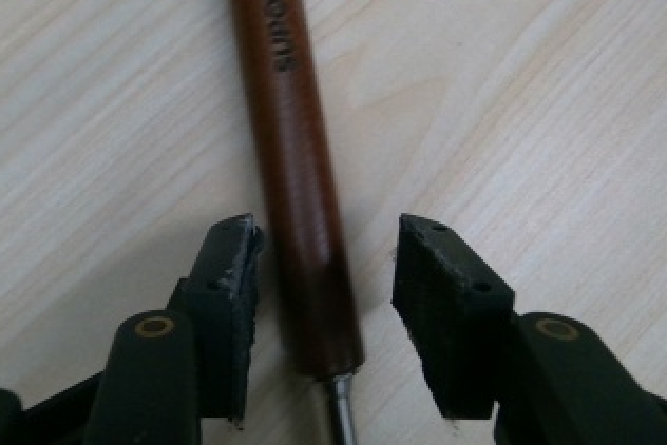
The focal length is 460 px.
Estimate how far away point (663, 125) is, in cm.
13.0
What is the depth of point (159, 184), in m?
0.12
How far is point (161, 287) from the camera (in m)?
0.12
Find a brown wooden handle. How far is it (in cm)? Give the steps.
Location: (294, 150)
Edges: (262, 177), (329, 165)
Apparent size = sqrt((329 - 262)^2 + (177 - 165)^2) = 68 px
Physical size ≈ 1.7 cm
Depth = focal length * physical size / apparent size = 460 * 1.7 / 68 = 11.5 cm
